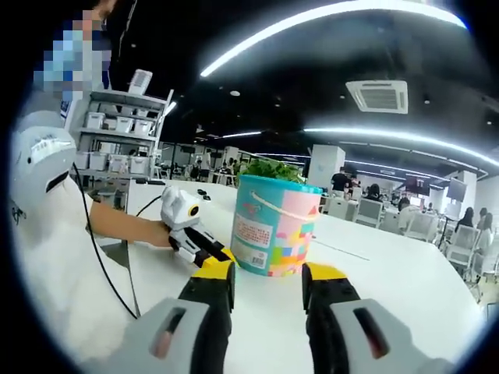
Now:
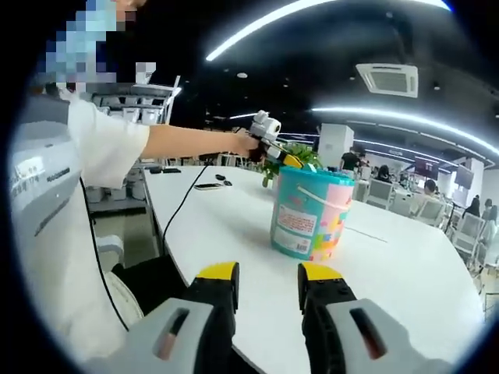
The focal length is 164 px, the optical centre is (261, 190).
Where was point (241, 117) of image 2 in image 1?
[234, 136]
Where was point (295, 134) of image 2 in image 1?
[286, 155]
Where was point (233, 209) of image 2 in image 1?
[203, 221]
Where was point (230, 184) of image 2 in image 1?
[209, 198]
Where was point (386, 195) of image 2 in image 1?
[376, 214]
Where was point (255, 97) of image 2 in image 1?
[247, 116]
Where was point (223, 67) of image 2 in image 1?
[217, 84]
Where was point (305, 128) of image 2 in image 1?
[297, 149]
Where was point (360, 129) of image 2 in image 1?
[352, 150]
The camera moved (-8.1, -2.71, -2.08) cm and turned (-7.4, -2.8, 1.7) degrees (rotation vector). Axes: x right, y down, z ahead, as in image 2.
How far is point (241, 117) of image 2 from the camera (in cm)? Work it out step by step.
Match in image 1: (234, 136)
Lens distortion: too large to triangulate
Depth ≈ 551.1 cm
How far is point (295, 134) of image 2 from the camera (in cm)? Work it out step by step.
Match in image 1: (286, 155)
Lens distortion: small
Corrected for the turn = (286, 155) rotated by (7.4, 2.8, -1.7) degrees = (294, 131)
Disparity in y = 131 − 134 = -3 px, too small to triangulate
Depth ≈ 561.0 cm
